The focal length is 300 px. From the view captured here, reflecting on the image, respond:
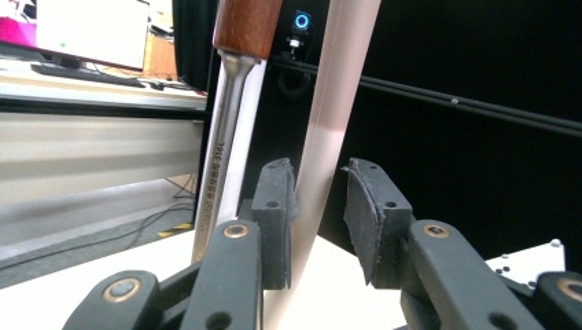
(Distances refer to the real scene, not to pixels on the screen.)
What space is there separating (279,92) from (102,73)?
0.904 meters

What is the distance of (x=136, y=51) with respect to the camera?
5.102 feet

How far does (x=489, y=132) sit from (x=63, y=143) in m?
1.622

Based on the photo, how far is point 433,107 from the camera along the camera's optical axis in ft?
3.595

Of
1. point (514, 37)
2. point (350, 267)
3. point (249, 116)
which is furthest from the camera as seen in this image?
point (514, 37)

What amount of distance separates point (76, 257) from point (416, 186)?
1463 millimetres

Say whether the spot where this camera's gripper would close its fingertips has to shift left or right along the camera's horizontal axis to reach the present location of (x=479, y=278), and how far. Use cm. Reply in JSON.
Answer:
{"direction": "right", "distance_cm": 2.5}

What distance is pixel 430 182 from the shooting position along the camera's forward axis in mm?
1126

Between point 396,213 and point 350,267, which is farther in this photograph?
point 350,267

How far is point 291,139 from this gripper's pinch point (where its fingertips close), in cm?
137.6

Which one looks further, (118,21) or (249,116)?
(118,21)

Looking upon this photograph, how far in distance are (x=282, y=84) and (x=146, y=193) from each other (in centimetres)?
109.5

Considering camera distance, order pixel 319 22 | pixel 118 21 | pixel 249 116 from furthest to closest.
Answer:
pixel 118 21 → pixel 319 22 → pixel 249 116

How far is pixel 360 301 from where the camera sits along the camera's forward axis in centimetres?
46.6

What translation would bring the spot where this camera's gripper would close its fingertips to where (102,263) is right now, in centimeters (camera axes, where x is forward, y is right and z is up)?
(29.8, -27.3, -12.9)

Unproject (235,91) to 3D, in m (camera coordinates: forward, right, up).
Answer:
(0.095, -0.018, 0.024)

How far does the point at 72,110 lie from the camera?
847 mm

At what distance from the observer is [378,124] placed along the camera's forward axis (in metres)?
1.210

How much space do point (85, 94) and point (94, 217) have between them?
71.5 centimetres

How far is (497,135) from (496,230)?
32.7 cm

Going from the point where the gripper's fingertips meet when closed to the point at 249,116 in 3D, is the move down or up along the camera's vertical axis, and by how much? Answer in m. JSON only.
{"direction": "up", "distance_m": 0.029}

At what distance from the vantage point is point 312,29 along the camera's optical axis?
1.327m

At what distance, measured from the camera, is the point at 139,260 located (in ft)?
1.428

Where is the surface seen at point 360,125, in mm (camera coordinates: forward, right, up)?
(1251, 288, 165)

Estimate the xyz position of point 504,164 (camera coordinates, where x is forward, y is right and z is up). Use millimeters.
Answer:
(997, 717, 3)

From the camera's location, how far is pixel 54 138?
1175 mm
